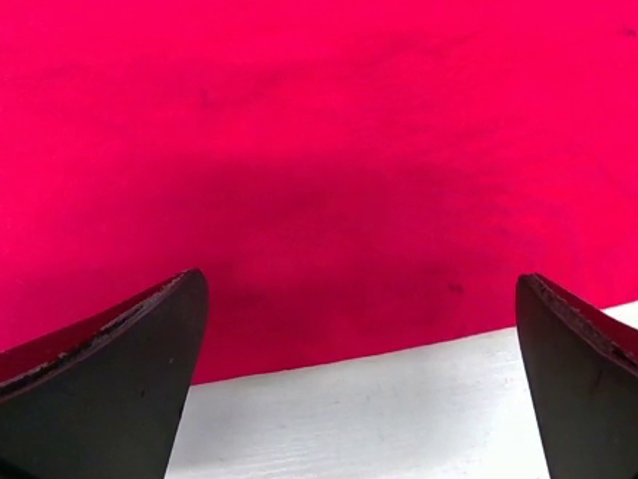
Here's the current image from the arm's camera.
> What's the z-distance of the red cloth at (x=373, y=90) from the camera (meters)?
0.190 meters
